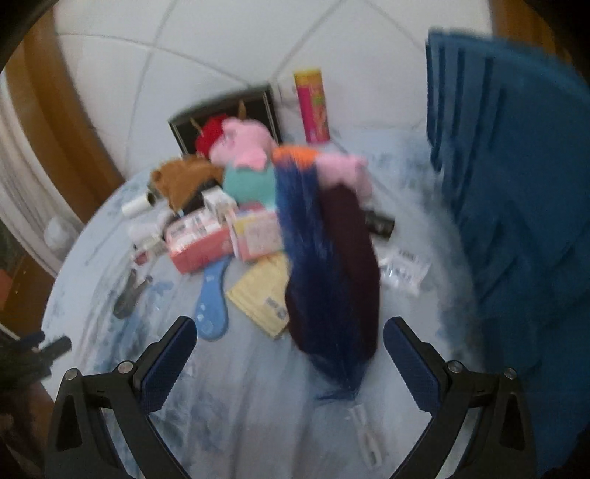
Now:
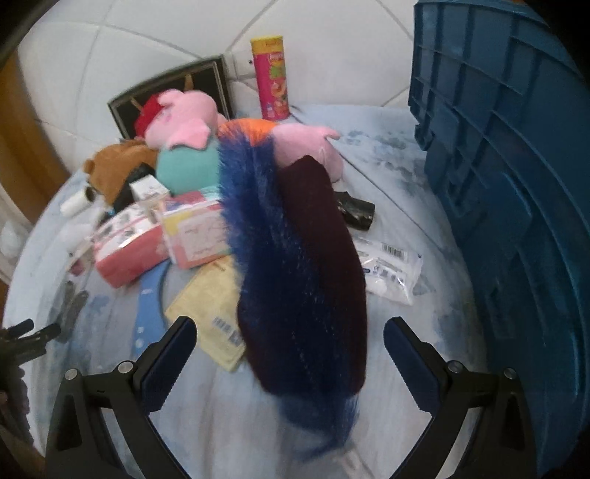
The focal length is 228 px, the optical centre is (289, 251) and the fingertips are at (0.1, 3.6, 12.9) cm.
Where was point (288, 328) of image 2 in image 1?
[317, 313]
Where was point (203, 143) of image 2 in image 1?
[262, 167]
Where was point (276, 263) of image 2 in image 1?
[313, 264]
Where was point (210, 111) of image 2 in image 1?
[266, 140]
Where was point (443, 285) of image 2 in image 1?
[447, 284]
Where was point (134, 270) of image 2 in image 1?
[201, 261]
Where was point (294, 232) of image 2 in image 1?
[330, 240]
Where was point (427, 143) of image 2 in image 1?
[438, 169]
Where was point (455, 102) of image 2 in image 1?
[453, 134]
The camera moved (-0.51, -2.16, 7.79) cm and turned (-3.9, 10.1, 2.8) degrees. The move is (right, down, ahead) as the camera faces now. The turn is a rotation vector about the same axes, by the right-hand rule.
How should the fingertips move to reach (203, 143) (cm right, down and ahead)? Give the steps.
Same point in image 1: (262, 167)
Lens distortion: too large to triangulate
Depth ≈ 22.2 cm
Right of the camera ≈ -9.7 cm
Down from the camera ≈ -12.1 cm
From the fingertips = (right, down, depth) − fingertips = (-9.7, -12.1, 22.2) − (0.1, 3.6, 12.9) = (-9.8, -15.7, 9.3) cm
Between the fingers? no
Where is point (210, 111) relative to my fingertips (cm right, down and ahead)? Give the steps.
Same point in image 1: (266, 140)
Lens distortion: too large to triangulate
Depth ≈ 23.8 cm
Right of the camera ≈ -10.1 cm
Down from the camera ≈ -17.9 cm
From the fingertips = (right, down, depth) − fingertips = (-10.1, -17.9, 23.8) − (0.1, 3.6, 12.9) = (-10.2, -21.5, 10.9) cm
Between the fingers? no
